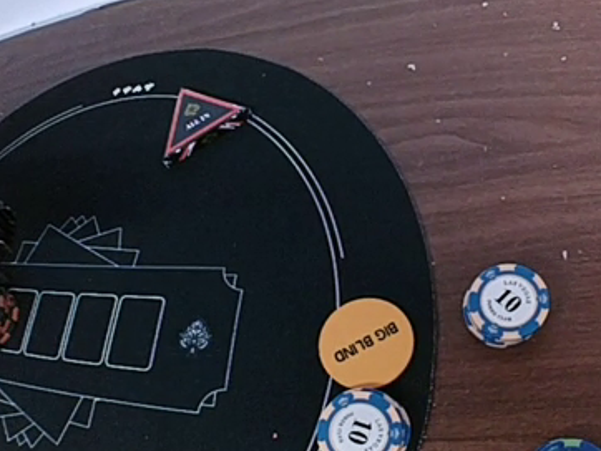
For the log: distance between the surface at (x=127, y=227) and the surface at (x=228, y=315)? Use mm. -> 105
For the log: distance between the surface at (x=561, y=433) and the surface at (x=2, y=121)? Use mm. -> 518
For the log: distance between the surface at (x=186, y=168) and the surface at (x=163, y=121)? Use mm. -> 56
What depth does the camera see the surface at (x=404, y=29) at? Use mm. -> 397
